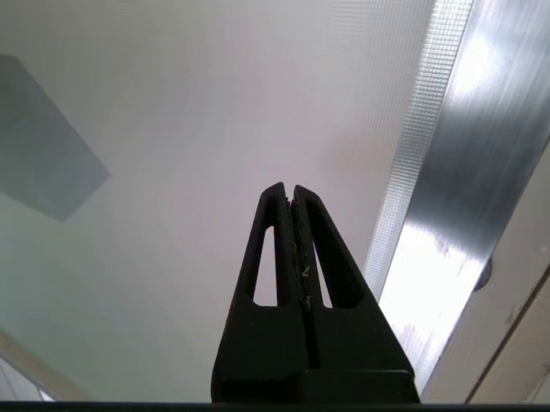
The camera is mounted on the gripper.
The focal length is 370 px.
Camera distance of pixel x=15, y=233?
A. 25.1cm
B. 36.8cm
B. 36.8cm
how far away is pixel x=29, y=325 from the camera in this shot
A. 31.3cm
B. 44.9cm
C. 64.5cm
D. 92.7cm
B. 44.9cm
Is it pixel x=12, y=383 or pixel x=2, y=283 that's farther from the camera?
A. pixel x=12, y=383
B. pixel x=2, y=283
A. pixel x=12, y=383
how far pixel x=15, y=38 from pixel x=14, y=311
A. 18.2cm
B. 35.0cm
B. 35.0cm
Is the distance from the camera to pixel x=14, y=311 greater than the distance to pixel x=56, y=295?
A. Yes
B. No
A. Yes
